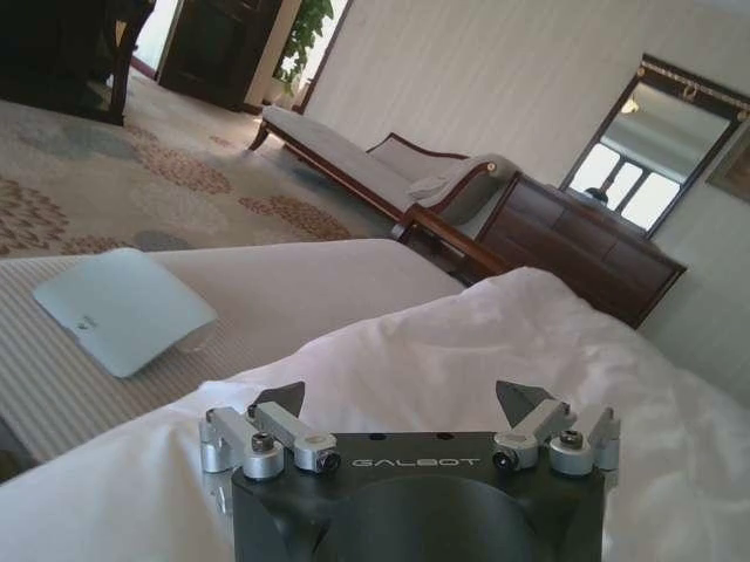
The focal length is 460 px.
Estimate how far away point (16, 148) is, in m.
1.799
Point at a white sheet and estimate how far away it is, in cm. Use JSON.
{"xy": [121, 498], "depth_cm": 23.4}
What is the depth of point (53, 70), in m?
2.489
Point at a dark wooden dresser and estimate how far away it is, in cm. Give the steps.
Position in the image: (543, 227)
Endpoints: (497, 205), (665, 290)
Span in pixels = √((665 - 497)² + (290 - 205)²) = 188 px
Actual span ≈ 108.5 cm
Depth = focal length · actual span / span in pixels = 460 · 108.5 / 188 = 265.5 cm
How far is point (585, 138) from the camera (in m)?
3.087
